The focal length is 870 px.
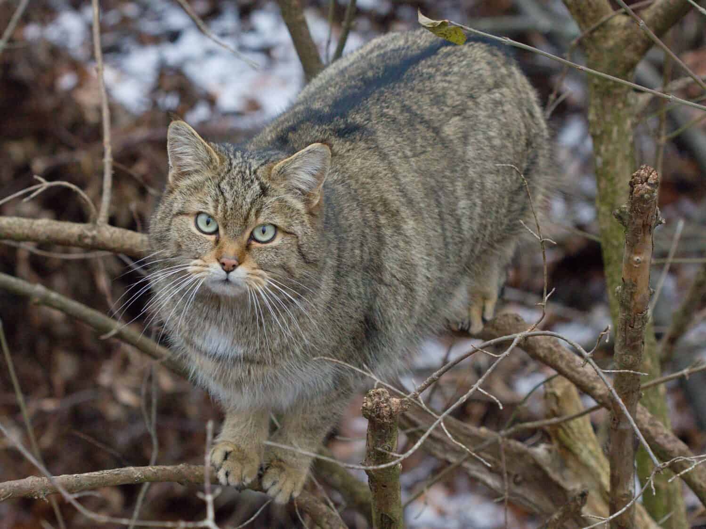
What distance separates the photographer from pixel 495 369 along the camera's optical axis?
6.53 metres

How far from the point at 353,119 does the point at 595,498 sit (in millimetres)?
2038

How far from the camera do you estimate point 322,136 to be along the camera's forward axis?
368 cm

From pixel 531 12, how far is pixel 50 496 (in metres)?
5.75

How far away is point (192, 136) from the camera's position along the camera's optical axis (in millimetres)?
3299

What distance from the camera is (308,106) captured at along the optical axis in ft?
13.2

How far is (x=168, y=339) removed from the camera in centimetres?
372

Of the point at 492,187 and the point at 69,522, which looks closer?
the point at 492,187

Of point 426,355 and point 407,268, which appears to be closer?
point 407,268

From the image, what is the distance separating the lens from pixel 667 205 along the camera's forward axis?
7.89 m

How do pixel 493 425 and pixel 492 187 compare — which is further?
pixel 493 425

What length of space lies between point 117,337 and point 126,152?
236 centimetres

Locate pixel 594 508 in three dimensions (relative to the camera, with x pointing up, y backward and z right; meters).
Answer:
(-1.10, -3.95, 1.09)

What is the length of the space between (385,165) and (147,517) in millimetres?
3602

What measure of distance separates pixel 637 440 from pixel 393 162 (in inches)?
60.0

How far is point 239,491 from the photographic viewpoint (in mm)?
3522

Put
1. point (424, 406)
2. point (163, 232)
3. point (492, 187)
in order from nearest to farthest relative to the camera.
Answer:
1. point (424, 406)
2. point (163, 232)
3. point (492, 187)

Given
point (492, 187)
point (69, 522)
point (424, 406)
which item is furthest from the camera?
point (69, 522)

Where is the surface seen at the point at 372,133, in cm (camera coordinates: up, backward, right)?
(57, -381, 8)

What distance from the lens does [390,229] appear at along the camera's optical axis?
3.73 m

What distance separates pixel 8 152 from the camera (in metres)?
5.94

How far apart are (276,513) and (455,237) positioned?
2749 millimetres

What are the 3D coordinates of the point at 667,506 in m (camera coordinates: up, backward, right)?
(-1.10, -3.96, 1.43)
